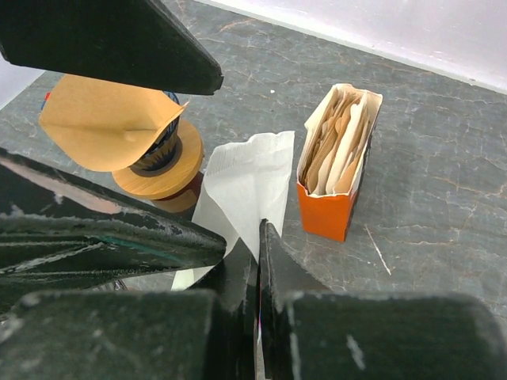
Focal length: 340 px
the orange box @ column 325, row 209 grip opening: 6 centimetres
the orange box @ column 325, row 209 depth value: 36 centimetres
